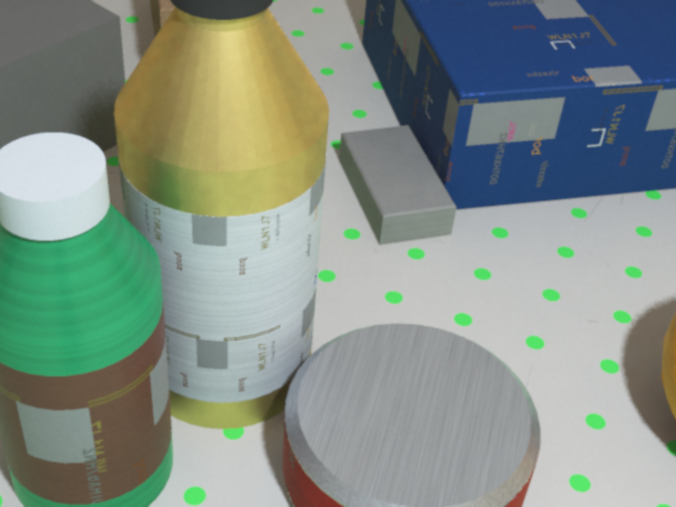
Prompt: which is nearer, the can located at (407, 424) or pixel (402, 225)
Response: The can located at (407, 424).

Prompt: How long would a straight line from the bottle located at (71, 331) to the can located at (407, 424) be? Report lengths in m.
Response: Roughly 0.115 m.

Prompt: What's the range from the camera to pixel (29, 159)? Report lengths in m.
Response: Roughly 0.264 m.

Prompt: How far does the camera sit from the bottle located at (71, 331)? Report lengths in m.
Response: Roughly 0.269 m.

Prompt: Any idea how far the block located at (396, 184) is from pixel (402, 225)? Report lengths in m.
Response: Roughly 0.021 m.

